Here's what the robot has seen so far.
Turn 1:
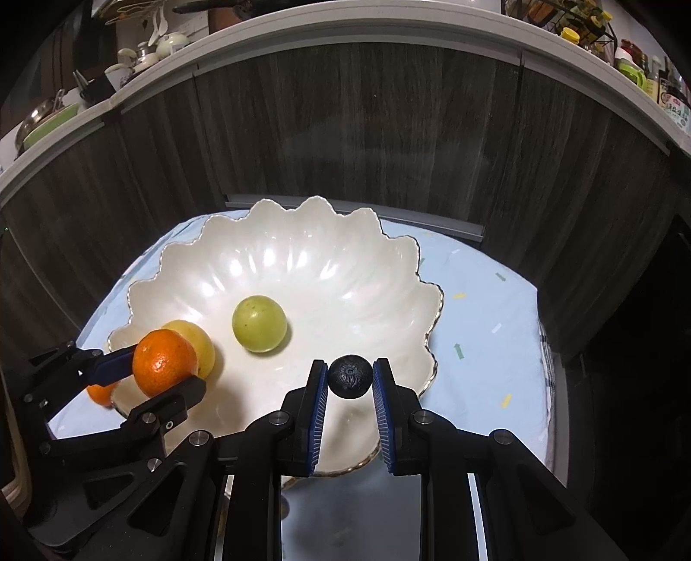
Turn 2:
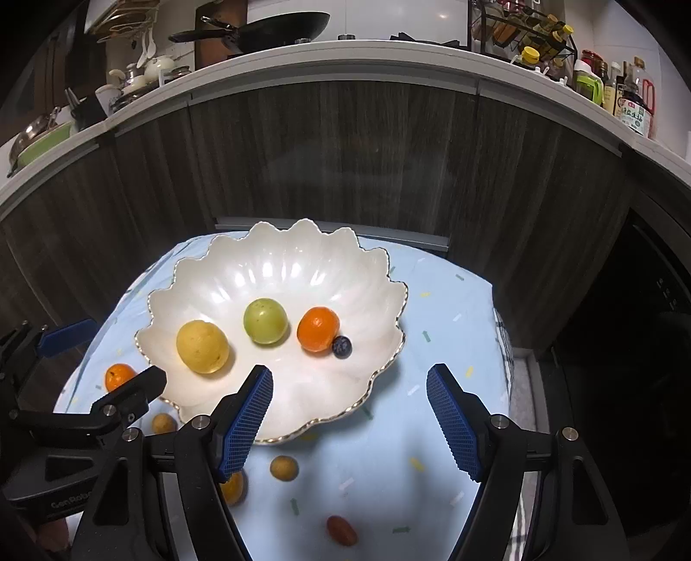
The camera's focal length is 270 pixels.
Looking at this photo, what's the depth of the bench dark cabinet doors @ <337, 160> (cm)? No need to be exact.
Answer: 46 centimeters.
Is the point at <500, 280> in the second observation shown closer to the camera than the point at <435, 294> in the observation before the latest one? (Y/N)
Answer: N.
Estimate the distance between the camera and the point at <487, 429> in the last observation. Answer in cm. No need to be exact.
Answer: 7 centimeters.
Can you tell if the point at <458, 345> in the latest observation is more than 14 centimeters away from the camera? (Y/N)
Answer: Y.
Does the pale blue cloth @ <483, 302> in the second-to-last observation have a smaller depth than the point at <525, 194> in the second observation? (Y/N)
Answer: Y.
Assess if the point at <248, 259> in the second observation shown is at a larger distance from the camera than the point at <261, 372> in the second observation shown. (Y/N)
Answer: Y.
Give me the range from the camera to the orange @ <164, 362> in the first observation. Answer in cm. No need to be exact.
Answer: 12 centimeters.
